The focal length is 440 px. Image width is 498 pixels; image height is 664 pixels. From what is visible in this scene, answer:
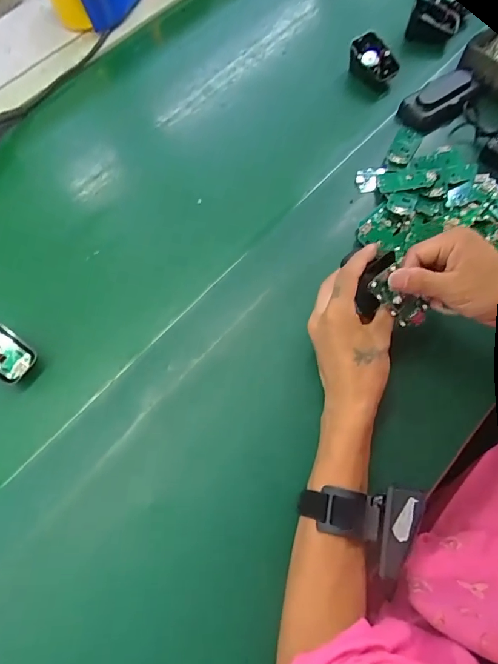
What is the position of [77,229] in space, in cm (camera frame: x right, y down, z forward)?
(-28.2, -16.8, 72.1)

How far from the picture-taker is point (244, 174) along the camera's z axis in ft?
3.06

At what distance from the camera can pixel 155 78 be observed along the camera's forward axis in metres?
0.70

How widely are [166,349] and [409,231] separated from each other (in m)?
0.30

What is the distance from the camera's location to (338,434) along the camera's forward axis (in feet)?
1.21

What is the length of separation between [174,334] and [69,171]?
393mm

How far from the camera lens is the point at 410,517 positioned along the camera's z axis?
0.34 metres

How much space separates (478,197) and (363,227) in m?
0.14

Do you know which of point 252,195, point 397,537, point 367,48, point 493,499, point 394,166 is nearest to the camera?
point 397,537

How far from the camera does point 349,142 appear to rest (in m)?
1.04

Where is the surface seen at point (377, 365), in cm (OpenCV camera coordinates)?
(11.0, 2.8, 37.6)

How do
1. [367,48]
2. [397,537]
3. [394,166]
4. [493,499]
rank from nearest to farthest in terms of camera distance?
[397,537], [493,499], [394,166], [367,48]

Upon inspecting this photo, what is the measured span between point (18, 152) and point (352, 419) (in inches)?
22.21

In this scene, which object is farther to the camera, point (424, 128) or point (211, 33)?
point (211, 33)

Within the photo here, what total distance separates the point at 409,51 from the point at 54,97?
525 millimetres

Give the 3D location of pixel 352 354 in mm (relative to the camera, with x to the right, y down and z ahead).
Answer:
(89, 19, 378)

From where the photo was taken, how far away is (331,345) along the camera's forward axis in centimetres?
38.2

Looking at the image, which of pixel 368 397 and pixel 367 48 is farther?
pixel 367 48

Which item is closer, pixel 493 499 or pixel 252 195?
pixel 493 499

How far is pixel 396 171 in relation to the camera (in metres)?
0.53

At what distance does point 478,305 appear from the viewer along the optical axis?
37.5 centimetres

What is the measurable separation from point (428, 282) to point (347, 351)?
93mm

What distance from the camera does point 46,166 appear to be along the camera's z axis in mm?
634
